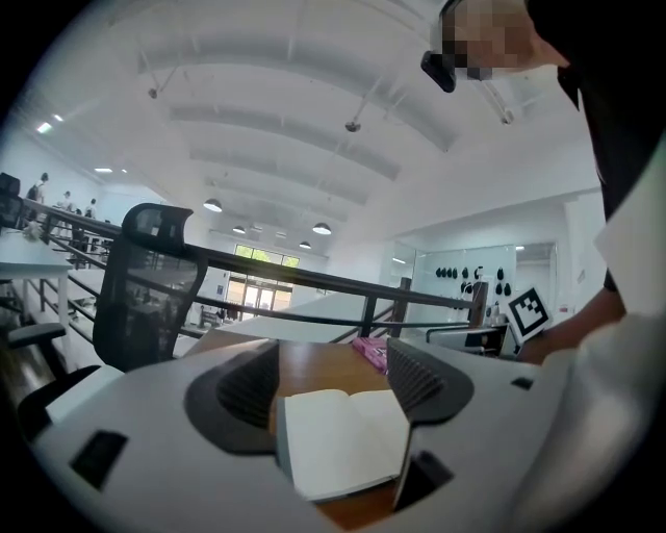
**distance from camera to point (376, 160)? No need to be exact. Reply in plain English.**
Point (376, 160) is at a depth of 3.10 meters.

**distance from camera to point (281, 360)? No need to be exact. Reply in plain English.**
Point (281, 360) is at a depth of 0.41 meters.

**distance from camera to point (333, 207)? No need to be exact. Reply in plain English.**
Point (333, 207) is at a depth of 5.29 meters.

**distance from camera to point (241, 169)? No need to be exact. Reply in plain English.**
Point (241, 169) is at a depth of 3.68 meters.

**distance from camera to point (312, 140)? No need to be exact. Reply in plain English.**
Point (312, 140) is at a depth of 2.72 meters.

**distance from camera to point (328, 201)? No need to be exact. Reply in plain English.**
Point (328, 201) is at a depth of 4.96 meters.

